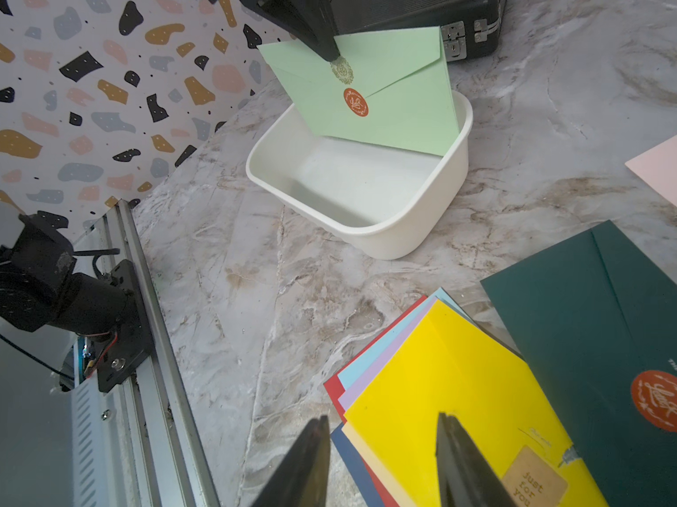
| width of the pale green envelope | 9.9 centimeters |
